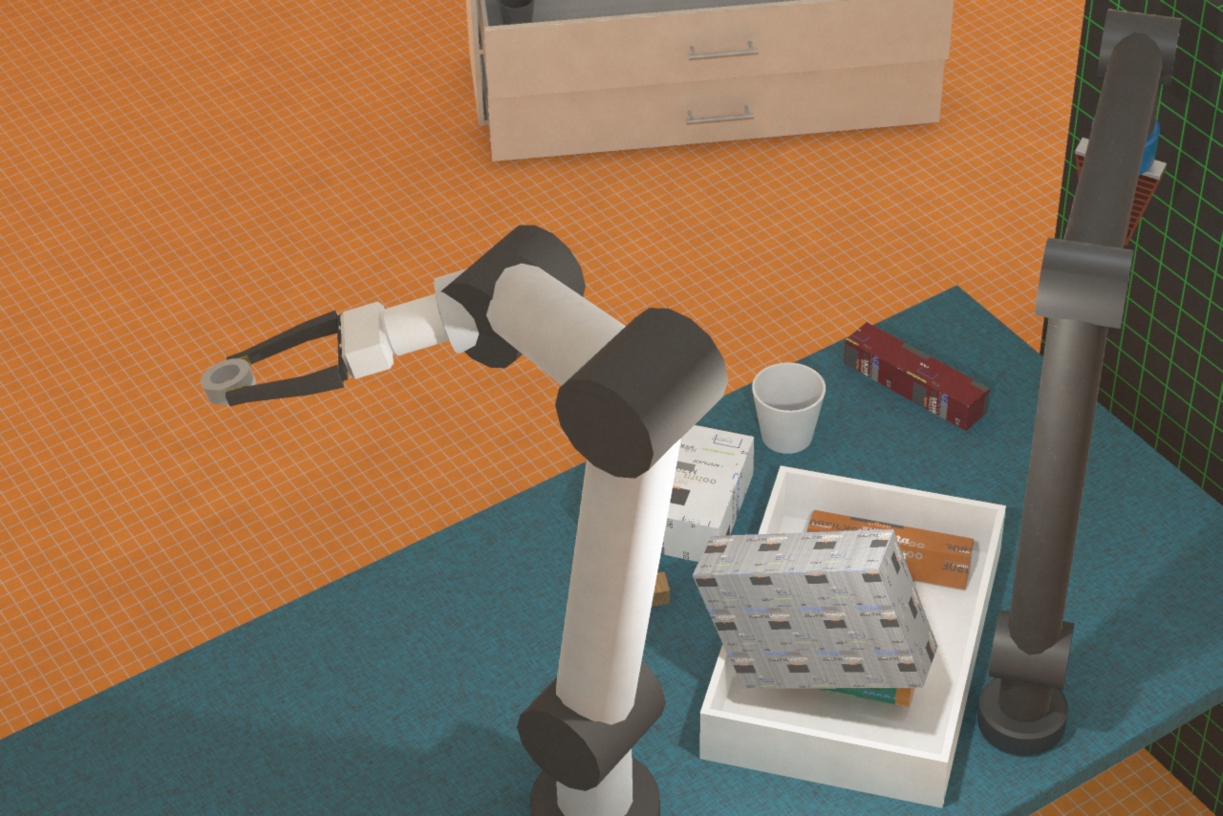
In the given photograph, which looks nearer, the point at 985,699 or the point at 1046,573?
the point at 1046,573

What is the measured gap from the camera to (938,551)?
110.22 inches

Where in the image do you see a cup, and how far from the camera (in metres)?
[787,405], 3.027 metres

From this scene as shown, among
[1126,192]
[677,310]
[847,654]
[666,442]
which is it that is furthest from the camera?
[677,310]

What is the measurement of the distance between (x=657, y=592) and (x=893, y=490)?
0.964 ft

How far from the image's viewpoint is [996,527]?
2.797 m

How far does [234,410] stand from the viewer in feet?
13.720

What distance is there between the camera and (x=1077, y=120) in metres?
3.159

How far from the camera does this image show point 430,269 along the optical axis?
174.77 inches

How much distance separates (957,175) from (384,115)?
1.092 metres

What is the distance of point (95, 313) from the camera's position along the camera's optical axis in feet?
14.336

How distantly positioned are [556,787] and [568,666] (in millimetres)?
247

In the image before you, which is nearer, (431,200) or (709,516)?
(709,516)

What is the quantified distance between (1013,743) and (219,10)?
293.2cm

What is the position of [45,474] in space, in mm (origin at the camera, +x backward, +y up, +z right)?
(-4079, -108, -922)

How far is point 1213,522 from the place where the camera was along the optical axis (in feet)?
9.516

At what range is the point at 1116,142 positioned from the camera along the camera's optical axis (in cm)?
243.7

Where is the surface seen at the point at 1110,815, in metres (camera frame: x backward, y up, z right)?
(-3.532, -0.575, 0.705)
